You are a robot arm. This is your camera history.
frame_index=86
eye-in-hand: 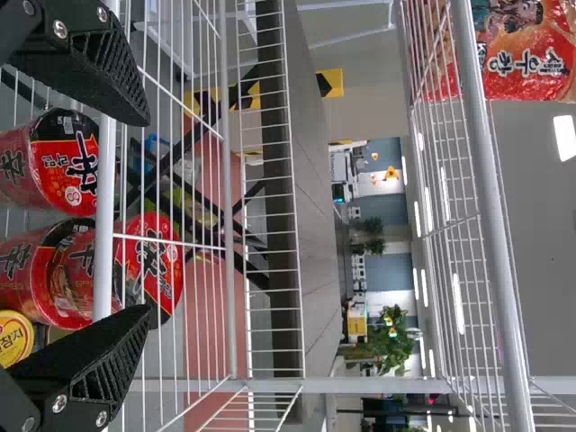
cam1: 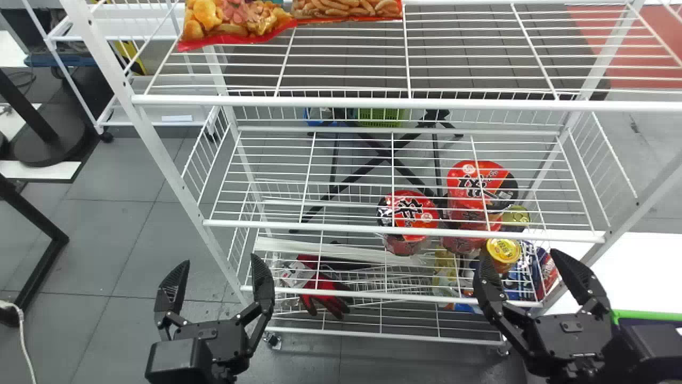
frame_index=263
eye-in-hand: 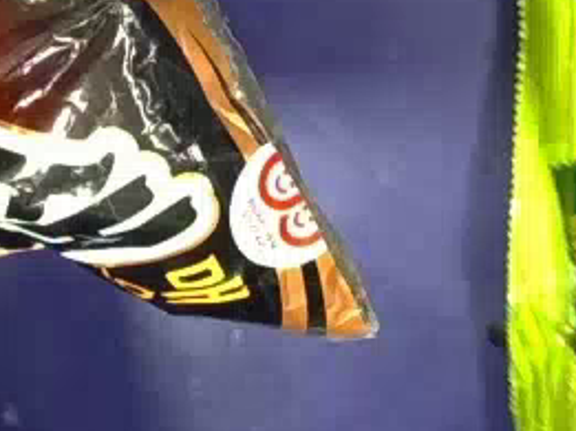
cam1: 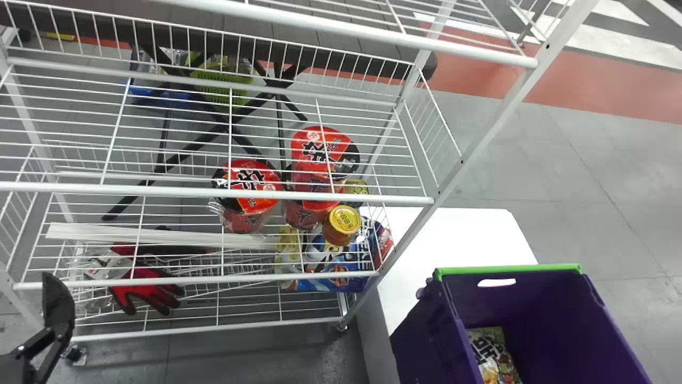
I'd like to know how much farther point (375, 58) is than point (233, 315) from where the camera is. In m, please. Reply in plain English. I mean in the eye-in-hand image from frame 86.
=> From the viewpoint, point (375, 58) is farther than point (233, 315) by approximately 1.05m.
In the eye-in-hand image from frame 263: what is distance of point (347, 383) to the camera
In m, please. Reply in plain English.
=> Judging by eye, point (347, 383) is 0.24m from the camera.
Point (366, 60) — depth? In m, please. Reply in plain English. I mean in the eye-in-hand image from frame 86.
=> The camera's distance to point (366, 60) comes out to 1.57m.
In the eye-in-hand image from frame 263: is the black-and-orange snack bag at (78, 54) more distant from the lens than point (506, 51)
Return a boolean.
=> False
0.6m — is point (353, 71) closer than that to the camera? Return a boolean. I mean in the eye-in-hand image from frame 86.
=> False
